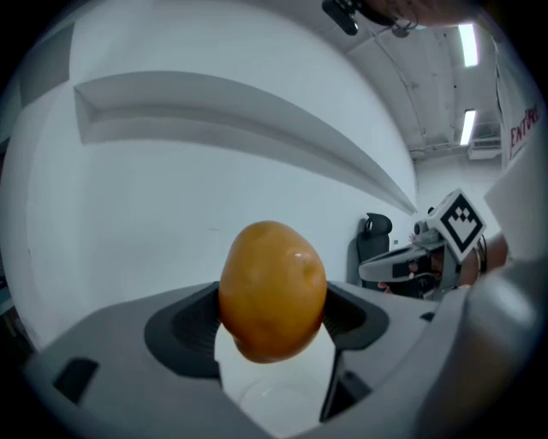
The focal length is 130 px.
Please verify whether the lens is less than 70 centimetres from the surface at (215,177). (yes/no) yes
Please verify whether the lens is less than 2.6 centimetres from the food at (272,291). (yes/no) no
Please verify whether the lens is less than 80 centimetres from the surface at (294,167). (yes/no) yes
Please verify whether the lens is less than 20 centimetres from the surface at (218,247). (yes/no) no
Please verify whether the lens is less than 17 centimetres from the surface at (184,127). (yes/no) no
Please verify whether the lens is less than 100 centimetres from the surface at (265,146). (yes/no) yes
